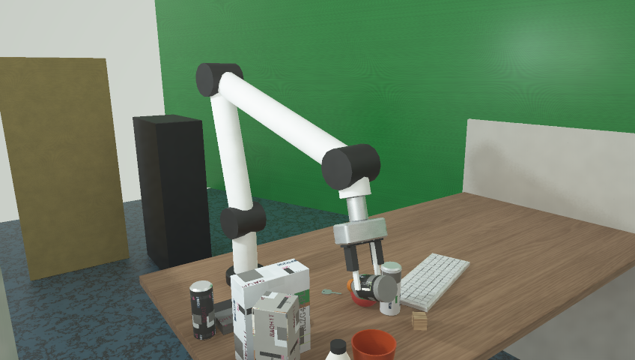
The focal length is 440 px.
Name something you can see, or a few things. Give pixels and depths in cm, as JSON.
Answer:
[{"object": "keyboard", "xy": [430, 280], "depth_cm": 130.2}, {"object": "bottle", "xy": [374, 288], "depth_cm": 93.1}, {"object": "block", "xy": [419, 320], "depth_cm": 107.7}, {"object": "can", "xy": [202, 310], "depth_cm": 102.7}]

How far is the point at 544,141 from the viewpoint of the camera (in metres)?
1.947

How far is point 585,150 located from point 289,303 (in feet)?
5.116

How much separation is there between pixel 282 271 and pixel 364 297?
19.0 centimetres

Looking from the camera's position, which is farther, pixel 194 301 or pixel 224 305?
pixel 224 305

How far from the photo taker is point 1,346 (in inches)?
31.26

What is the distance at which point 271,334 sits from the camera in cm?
82.3

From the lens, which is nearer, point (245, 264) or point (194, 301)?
point (194, 301)

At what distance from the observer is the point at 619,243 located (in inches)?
63.56

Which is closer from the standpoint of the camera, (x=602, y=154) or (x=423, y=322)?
(x=423, y=322)

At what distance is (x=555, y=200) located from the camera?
1945mm

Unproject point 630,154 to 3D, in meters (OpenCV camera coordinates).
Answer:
(1.205, -0.096, 1.683)

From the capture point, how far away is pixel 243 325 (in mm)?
907

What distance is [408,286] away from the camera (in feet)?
4.171

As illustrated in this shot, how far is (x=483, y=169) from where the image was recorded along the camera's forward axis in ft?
7.278

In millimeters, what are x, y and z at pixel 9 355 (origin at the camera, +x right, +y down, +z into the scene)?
(-663, 378, 941)

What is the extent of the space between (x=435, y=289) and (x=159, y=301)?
0.782m

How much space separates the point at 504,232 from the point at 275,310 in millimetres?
1239
